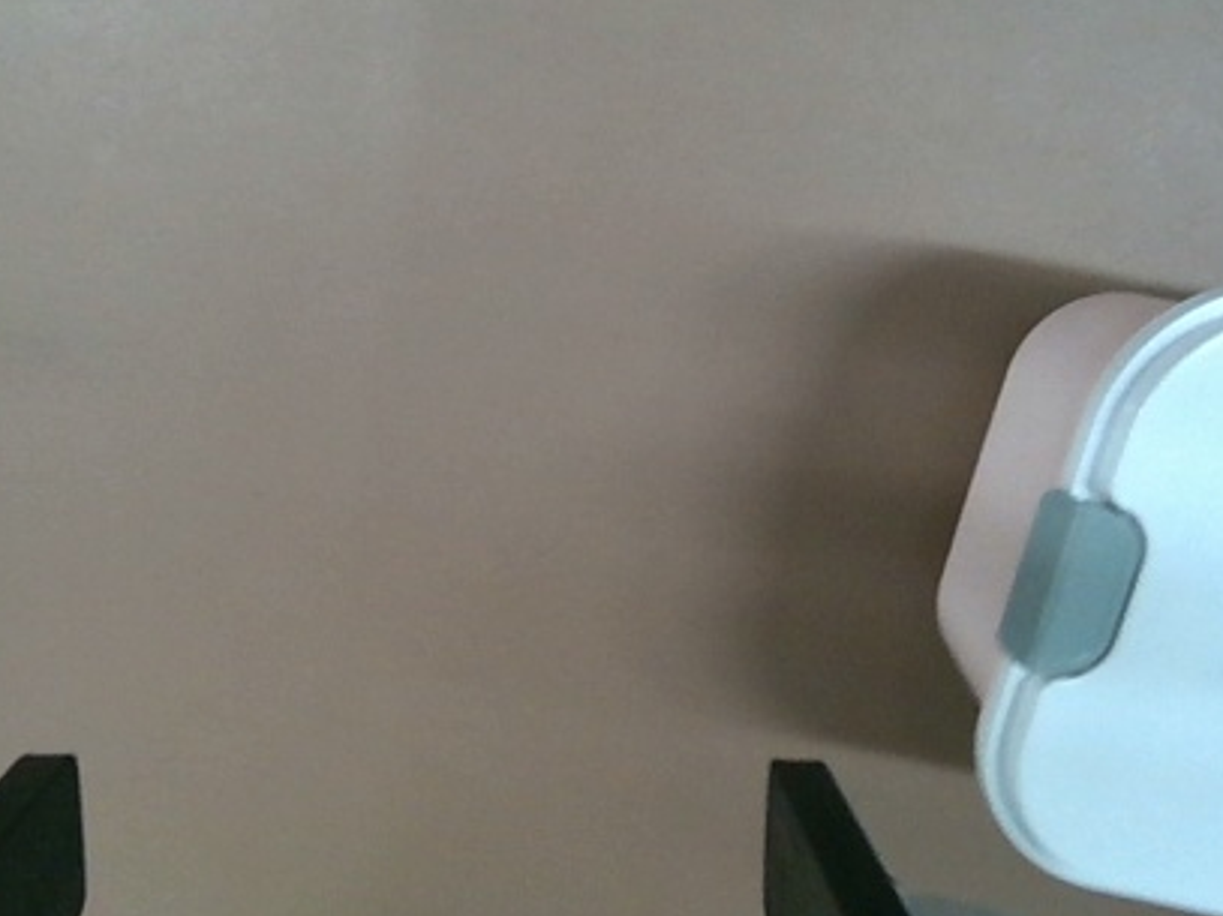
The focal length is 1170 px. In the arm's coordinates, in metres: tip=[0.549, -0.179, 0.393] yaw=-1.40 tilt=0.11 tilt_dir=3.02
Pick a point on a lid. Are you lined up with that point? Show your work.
Lid: pixel (1218, 713)
Going straight down, the gripper lands at: (502, 350)
Offset right in the image ≈ 0.264 m
Offset up in the image ≈ -0.113 m
Image right, in the arm's axes = (cos(yaw), sin(yaw)) = (cos(-1.40), sin(-1.40)) = (0.170, -0.985)
Image up, in the arm's axes = (-sin(yaw), cos(yaw)) = (0.985, 0.170)
Move = offset right × image right + offset up × image up = 0.264 × (0.170, -0.985) + (-0.113) × (0.985, 0.170) = (-0.066, -0.279) m
Goal = tip + move = (0.549, -0.179) + (-0.066, -0.279) = (0.483, -0.458) m
Distance to move = √((-0.066)² + (-0.279)²) = 0.287 m
Lined up (within 0.02 m)? 0.287 ≥ 0.02, so no
